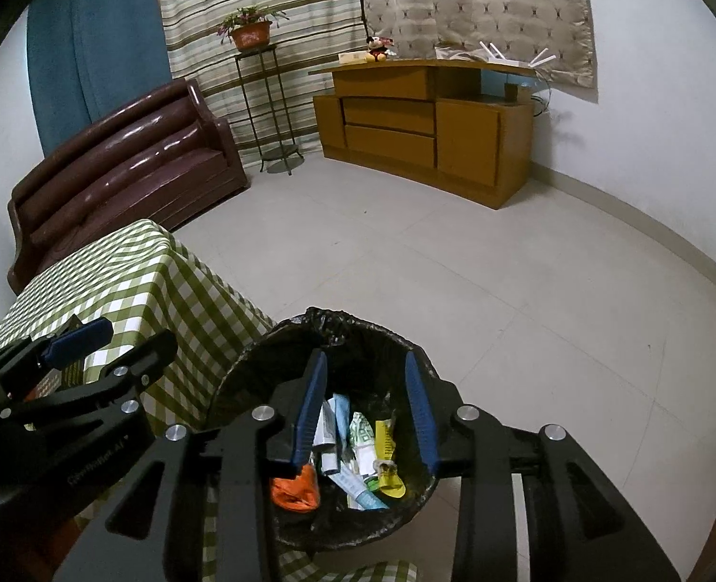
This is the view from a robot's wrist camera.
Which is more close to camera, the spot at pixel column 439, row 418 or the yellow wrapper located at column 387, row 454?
The spot at pixel column 439, row 418.
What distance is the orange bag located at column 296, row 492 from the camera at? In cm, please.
21.3 cm.
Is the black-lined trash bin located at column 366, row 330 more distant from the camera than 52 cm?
No.
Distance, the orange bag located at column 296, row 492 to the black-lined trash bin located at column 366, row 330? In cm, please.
16.5 cm.
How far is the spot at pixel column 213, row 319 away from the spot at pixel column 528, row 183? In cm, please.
160.8 cm.
